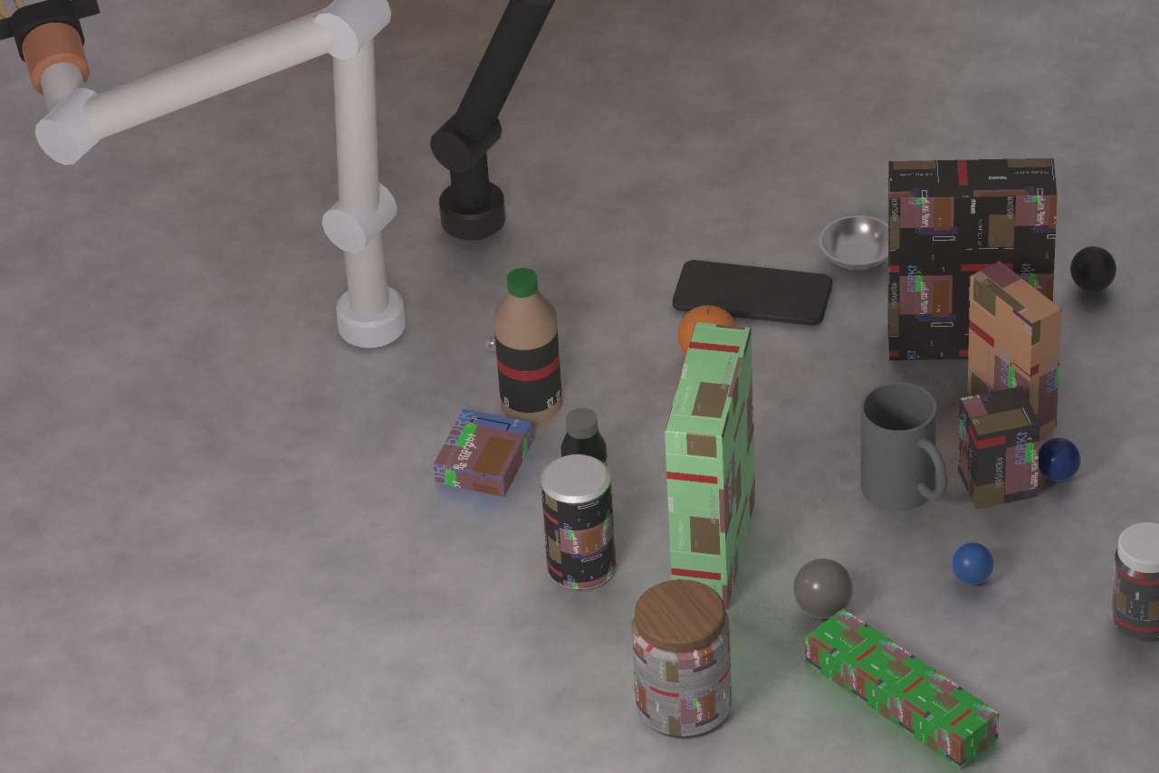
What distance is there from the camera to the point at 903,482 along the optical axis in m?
3.772

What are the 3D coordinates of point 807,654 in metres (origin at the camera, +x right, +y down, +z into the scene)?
(0.212, 0.249, 3.641)

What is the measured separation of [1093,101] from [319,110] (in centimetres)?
84.7

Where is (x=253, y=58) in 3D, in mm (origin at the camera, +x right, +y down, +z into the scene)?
(-313, -314, 3755)

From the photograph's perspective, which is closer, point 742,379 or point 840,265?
point 742,379

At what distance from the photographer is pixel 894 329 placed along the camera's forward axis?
3.932m

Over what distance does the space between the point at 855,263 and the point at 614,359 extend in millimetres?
274

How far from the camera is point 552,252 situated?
411.4 centimetres

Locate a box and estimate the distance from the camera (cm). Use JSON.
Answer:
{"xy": [902, 688], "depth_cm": 357.2}

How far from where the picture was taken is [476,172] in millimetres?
4090

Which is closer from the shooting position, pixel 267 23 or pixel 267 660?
pixel 267 660

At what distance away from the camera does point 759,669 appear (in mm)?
3648

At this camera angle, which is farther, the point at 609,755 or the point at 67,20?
the point at 67,20

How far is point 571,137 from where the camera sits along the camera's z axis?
425.8 cm

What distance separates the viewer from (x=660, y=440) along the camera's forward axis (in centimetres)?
388.9

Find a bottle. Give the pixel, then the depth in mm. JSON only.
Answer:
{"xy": [527, 351], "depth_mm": 3852}

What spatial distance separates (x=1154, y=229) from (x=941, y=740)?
0.784 meters

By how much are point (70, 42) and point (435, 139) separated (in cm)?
42.6

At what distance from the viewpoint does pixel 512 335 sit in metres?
3.842
